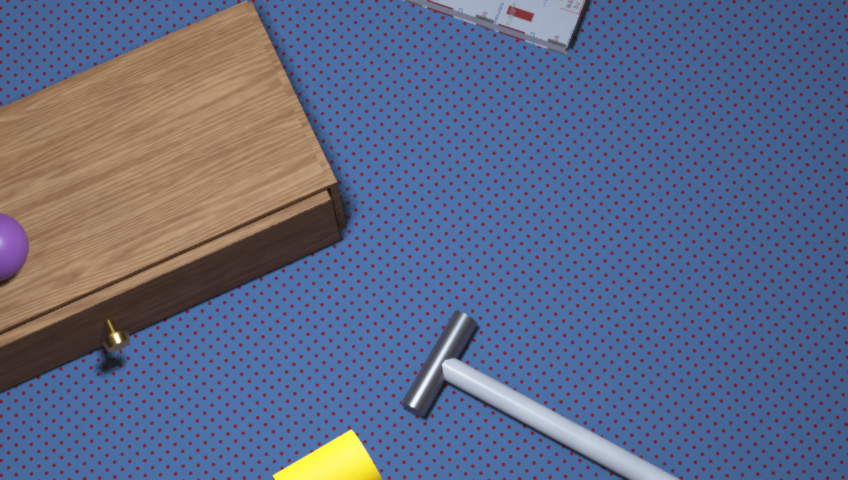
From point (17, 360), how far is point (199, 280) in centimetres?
19.6

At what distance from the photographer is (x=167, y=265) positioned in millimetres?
2750

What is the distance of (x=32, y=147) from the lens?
2.78 metres

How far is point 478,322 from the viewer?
2.87m

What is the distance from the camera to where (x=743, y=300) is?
2868 mm

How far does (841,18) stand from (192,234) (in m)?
0.73

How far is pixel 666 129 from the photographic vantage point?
2.92 m

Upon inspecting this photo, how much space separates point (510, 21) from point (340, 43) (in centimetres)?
18.1

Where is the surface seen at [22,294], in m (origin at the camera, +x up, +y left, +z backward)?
(-0.053, 0.390, -2.737)

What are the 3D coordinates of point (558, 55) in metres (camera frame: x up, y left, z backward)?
(0.193, -0.141, -2.953)

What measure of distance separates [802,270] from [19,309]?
79.2 cm

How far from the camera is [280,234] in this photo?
109.93 inches

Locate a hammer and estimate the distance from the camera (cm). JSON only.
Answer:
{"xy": [514, 403], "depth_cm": 281.9}

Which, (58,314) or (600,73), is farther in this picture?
(600,73)

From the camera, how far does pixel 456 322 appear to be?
284.5 cm

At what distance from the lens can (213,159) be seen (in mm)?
2770
